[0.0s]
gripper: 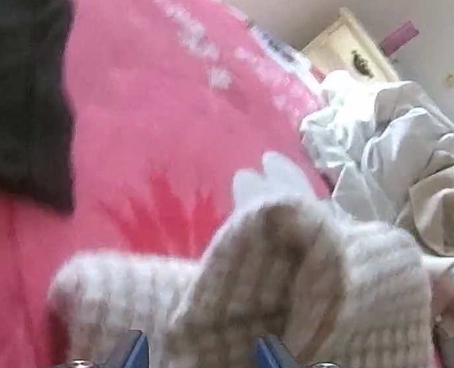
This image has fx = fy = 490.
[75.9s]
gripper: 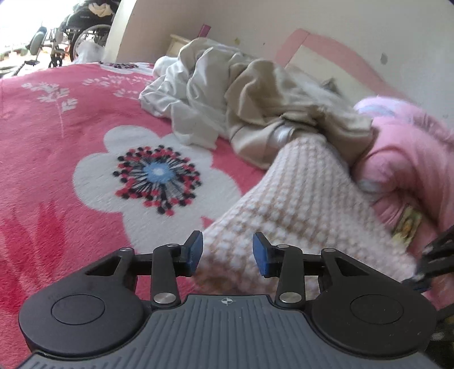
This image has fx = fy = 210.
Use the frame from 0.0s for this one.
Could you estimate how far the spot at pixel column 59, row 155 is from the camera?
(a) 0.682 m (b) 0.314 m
b
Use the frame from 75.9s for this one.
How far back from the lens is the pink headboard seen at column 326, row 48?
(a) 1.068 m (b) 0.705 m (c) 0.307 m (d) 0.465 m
a
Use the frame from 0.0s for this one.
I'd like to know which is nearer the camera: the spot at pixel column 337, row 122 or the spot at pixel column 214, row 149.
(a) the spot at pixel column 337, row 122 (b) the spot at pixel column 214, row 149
b
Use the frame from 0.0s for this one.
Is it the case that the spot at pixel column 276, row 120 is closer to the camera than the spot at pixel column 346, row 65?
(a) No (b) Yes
b
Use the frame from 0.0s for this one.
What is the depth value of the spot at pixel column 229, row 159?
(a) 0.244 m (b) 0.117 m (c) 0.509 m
c
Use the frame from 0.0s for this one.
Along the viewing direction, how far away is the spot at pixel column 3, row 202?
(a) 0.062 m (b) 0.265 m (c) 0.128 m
b
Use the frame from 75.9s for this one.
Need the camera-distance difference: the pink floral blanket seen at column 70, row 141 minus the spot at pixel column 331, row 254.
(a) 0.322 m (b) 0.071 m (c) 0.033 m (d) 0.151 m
d
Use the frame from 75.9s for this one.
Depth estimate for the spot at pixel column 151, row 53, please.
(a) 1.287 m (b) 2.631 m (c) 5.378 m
a
